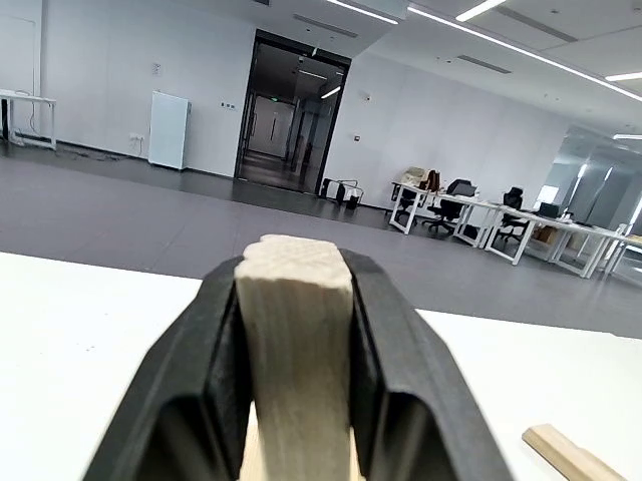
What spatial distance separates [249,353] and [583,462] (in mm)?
402

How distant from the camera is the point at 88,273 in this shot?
17.82 inches

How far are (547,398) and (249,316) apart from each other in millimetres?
517

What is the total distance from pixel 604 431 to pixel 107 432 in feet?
1.797

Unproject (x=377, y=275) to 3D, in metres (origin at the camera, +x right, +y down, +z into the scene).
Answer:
(0.014, 0.005, 0.072)

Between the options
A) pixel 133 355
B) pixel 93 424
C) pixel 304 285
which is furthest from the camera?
pixel 133 355

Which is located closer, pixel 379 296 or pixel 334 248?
pixel 379 296

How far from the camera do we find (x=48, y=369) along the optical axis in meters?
0.285

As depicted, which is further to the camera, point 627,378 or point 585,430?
point 627,378

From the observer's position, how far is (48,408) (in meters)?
0.250

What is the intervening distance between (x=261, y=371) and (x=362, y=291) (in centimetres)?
3.0

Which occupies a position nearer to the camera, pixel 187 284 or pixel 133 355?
pixel 133 355

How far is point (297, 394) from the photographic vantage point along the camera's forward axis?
0.234 feet

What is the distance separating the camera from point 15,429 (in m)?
0.226

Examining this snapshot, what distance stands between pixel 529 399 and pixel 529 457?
11.7 cm

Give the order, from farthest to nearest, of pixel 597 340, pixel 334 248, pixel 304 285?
pixel 597 340, pixel 334 248, pixel 304 285

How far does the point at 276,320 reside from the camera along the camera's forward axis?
0.215 ft

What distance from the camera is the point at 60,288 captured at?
40.4 centimetres

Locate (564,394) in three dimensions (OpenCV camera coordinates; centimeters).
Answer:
(35.0, 20.2, 43.6)

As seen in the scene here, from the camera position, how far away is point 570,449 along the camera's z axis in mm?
307

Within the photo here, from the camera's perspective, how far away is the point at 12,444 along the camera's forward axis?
0.708 feet

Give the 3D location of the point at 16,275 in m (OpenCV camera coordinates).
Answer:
(-0.412, 0.028, 0.407)

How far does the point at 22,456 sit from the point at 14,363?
0.110 metres
